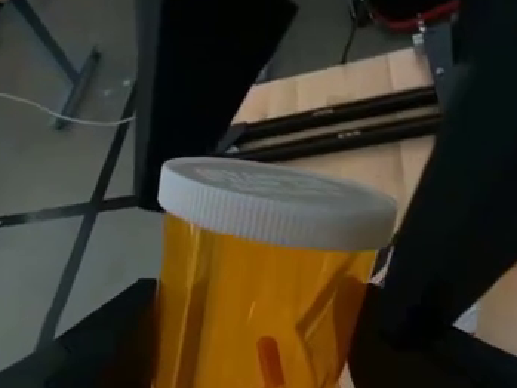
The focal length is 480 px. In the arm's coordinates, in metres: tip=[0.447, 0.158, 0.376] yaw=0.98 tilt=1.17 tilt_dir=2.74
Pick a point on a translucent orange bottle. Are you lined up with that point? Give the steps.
Translucent orange bottle: at (262, 328)
Spot straight below the gripper: (256, 305)
Error right in the image: about 0.008 m
Error up in the image: about -0.019 m
Image right, in the arm's axes = (cos(yaw), sin(yaw)) = (cos(0.98), sin(0.98)) = (0.557, 0.830)
Image up, in the arm's axes = (-sin(yaw), cos(yaw)) = (-0.830, 0.557)
Move = error right * image right + error up * image up = 0.008 * (0.557, 0.830) + (-0.019) * (-0.830, 0.557) = (0.020, -0.004) m
New position = tip + move = (0.447, 0.158) + (0.020, -0.004) = (0.467, 0.154) m
Length of the move = sqrt(0.020^2 + (-0.004)^2) = 0.02040 m
Lined up (within 0.02 m)? 0.02040 >= 0.02, so no
